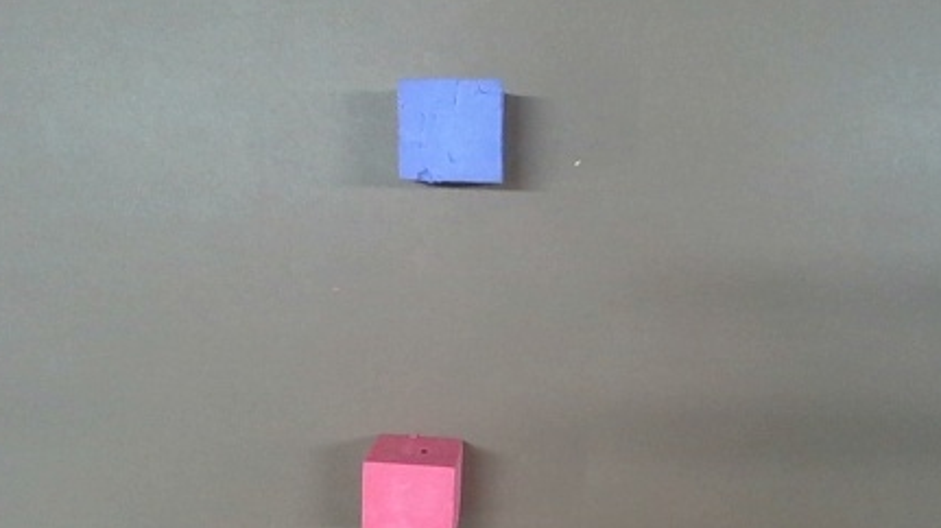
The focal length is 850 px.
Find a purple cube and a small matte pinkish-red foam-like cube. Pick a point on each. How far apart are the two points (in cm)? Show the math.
Purple cube: at (448, 116), depth: about 50.2 cm
Small matte pinkish-red foam-like cube: at (409, 468), depth: about 54.5 cm
Gap in the image plane: about 21.6 cm
Depth gap = 54.5 - 50.2 = 4.3 cm
Total distance = sqrt(gap in the image plane^2 + depth gap^2) = sqrt(21.6^2 + 4.3^2) = 22.0 cm
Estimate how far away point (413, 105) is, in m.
0.500
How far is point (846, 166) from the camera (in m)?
0.563
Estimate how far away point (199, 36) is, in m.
0.542
